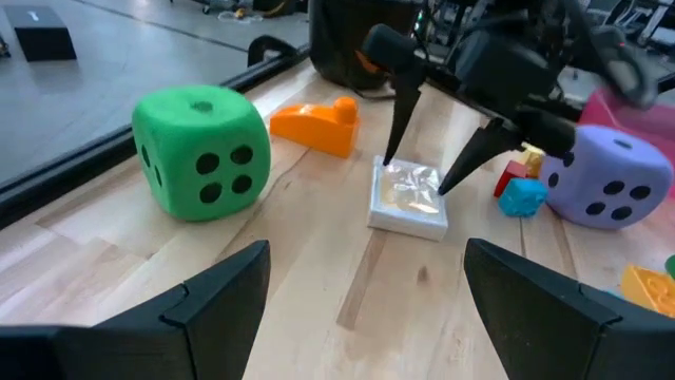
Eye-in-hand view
> Find the distance between the purple die at x=608, y=183 and the camera. (in m)
0.311 m.
> From the wrist cam's point of view, where is the green die at x=197, y=125 relative to the gripper's aim, horizontally and vertically? (in m)
Left: 0.103 m, up: 0.021 m.
> Would the gripper have to move left or right to meet the purple die at x=608, y=183?
Right.
> Estimate how much forward motion is left before the fingertips draw level with the green die at x=197, y=125. (in m)
0.126 m.
